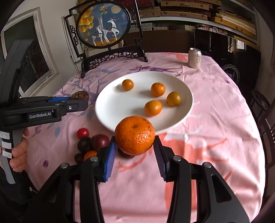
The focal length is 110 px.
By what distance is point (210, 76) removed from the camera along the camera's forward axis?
33.3 centimetres

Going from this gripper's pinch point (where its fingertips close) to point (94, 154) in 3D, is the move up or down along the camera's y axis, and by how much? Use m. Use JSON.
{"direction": "down", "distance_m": 0.042}

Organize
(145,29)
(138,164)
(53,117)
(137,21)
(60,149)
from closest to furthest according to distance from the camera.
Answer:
(53,117), (138,164), (60,149), (137,21), (145,29)

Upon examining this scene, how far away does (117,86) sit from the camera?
0.345 metres

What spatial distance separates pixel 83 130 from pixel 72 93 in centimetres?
30.1

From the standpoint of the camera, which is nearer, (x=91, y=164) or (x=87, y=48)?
(x=91, y=164)

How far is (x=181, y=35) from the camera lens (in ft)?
2.773

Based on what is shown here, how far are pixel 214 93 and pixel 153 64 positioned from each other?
1.067ft

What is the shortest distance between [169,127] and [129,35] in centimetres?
132.8

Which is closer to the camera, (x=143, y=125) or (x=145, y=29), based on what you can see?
(x=143, y=125)

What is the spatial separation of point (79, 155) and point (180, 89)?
30.1cm

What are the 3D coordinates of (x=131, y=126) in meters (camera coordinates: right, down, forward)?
(-0.005, 0.015, 0.109)

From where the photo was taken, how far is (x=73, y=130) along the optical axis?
0.854 feet

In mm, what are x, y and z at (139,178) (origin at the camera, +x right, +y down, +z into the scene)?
(6, 117, 160)

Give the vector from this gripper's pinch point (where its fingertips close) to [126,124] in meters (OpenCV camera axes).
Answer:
(-0.011, -0.023, -0.019)

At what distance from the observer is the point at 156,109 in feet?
0.743

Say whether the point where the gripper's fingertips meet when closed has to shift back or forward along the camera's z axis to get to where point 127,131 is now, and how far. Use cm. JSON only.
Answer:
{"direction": "back", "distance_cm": 2.4}

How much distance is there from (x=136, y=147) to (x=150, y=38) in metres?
1.280

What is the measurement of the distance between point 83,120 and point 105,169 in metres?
0.258

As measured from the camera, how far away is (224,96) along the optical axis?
24.9 centimetres

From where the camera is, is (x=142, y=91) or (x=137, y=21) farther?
(x=137, y=21)

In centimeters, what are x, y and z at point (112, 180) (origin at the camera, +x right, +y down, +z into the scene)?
(-4.3, 12.7, 16.1)

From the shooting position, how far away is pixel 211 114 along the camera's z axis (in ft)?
0.717

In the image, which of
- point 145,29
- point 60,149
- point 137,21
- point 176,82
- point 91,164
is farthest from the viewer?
point 145,29

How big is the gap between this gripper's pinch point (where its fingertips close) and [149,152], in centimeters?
8.0

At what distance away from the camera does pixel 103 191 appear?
0.145m

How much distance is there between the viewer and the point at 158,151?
0.307ft
